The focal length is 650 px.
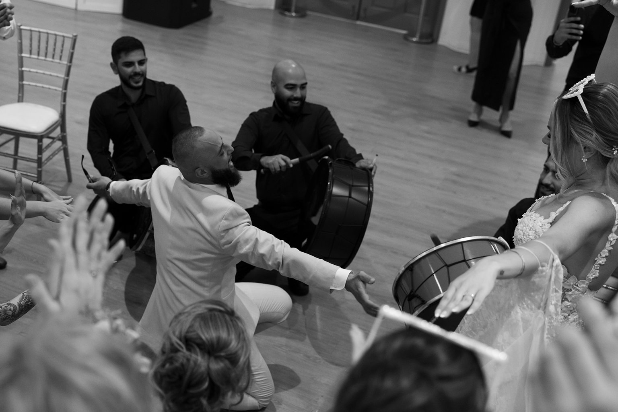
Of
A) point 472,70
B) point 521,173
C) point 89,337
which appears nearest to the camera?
point 89,337

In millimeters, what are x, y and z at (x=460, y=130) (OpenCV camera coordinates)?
(1408, -699, 5980)

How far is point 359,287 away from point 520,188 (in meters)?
3.17

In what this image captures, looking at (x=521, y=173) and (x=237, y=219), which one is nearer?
(x=237, y=219)

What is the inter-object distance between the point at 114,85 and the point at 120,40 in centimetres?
228

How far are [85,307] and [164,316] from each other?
1.43 m

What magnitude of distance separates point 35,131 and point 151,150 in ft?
2.79

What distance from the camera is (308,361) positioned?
304cm

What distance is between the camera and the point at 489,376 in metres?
1.68

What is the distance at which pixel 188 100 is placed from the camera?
5.72 m

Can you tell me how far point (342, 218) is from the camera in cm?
296

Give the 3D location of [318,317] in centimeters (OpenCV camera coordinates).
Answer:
(5, 58, 336)

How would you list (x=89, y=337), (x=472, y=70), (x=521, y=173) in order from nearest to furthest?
(x=89, y=337)
(x=521, y=173)
(x=472, y=70)

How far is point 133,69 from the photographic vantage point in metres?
3.69

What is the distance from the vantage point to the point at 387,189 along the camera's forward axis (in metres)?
4.74

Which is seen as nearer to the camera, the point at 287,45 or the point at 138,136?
the point at 138,136

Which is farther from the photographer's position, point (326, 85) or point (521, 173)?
point (326, 85)

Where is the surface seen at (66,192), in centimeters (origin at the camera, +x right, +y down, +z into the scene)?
(-156, -8, 415)

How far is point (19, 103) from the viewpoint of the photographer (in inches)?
161

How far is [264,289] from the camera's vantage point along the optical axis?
117 inches

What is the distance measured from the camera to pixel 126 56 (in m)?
3.67

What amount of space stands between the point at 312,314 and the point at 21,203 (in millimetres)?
1732

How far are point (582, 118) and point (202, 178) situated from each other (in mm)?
1347
